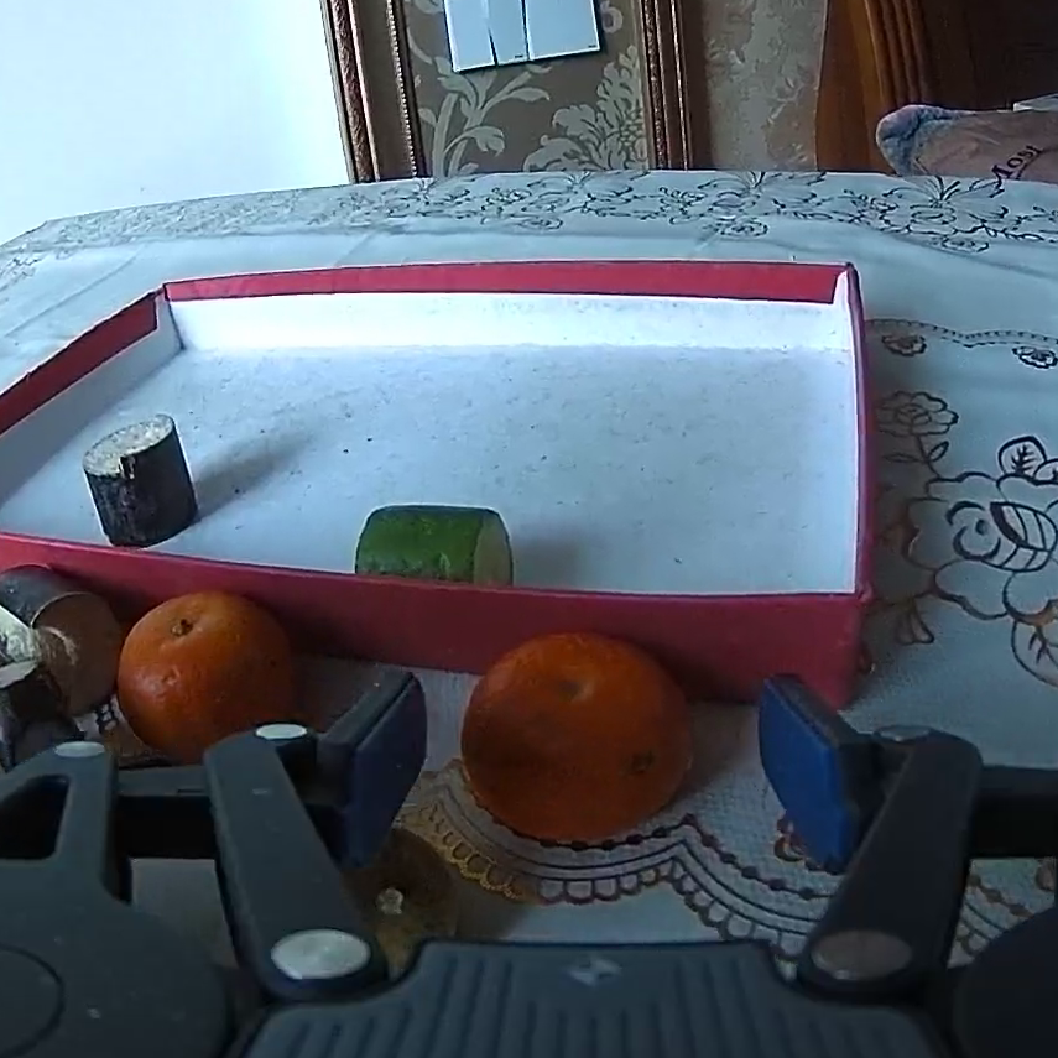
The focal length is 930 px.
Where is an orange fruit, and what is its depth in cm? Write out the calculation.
Location: (573, 734)
Endpoints: (462, 738), (691, 738)
Apparent size = 691 - 462 = 229 px
Real size ≈ 4.4 cm
Depth = focal length × real size / apparent size = 930 × 4.4 / 229 = 17.9 cm
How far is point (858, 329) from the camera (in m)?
0.287
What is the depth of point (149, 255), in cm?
59.4
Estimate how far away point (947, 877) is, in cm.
6.4
